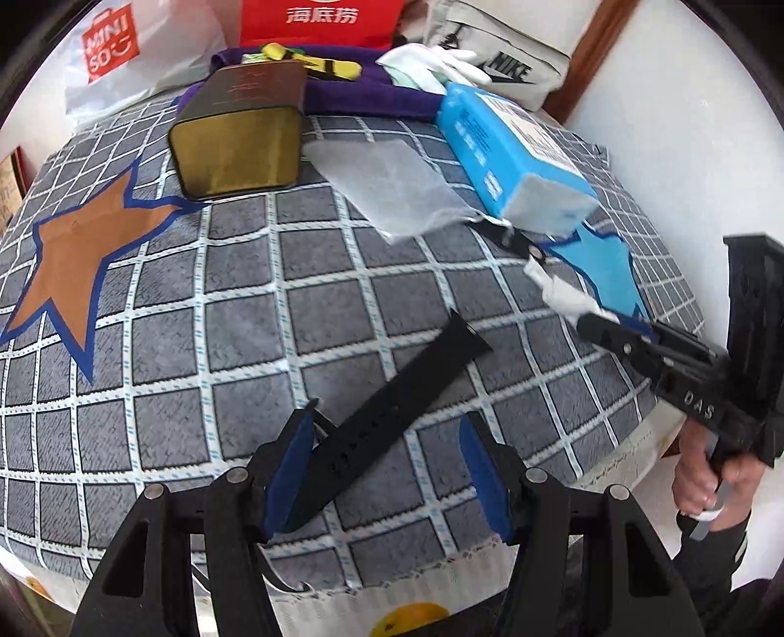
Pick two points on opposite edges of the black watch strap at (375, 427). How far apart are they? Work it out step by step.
Physical span ≈ 2.1 cm
Endpoints: (357, 409), (392, 444)
Apparent span = √((392 - 357)² + (444 - 409)²) = 49 px
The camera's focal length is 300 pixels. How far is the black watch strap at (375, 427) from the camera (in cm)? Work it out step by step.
Depth = focal length × physical span / apparent span = 300 × 2.1 / 49 = 12.9 cm
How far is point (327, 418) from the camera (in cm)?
12.2
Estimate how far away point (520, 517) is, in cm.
6.2
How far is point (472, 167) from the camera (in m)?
0.212
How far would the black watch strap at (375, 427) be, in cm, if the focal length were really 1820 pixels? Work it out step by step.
Depth = focal length × physical span / apparent span = 1820 × 2.1 / 49 = 78.0 cm
